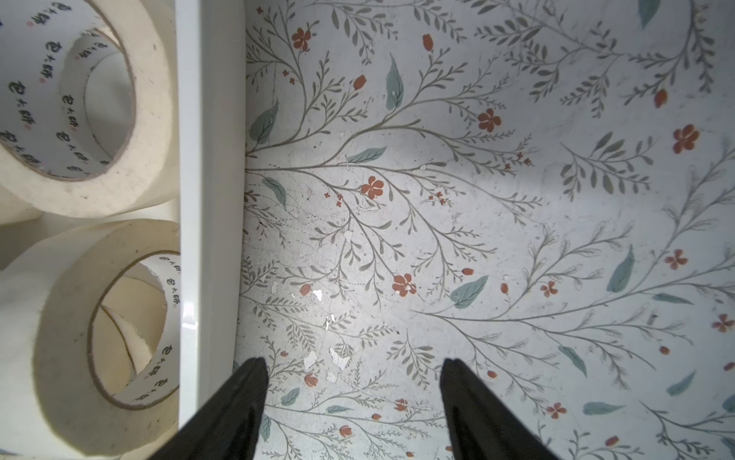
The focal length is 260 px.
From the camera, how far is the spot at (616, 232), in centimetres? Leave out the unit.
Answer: 18.7
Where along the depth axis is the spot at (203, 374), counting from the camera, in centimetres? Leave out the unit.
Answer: 12.7
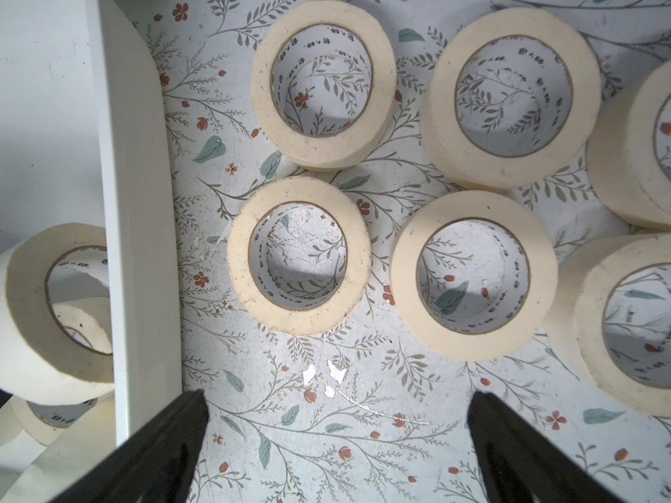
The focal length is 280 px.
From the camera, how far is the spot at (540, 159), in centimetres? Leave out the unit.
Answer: 19.8
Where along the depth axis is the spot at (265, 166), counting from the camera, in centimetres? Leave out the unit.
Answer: 26.2
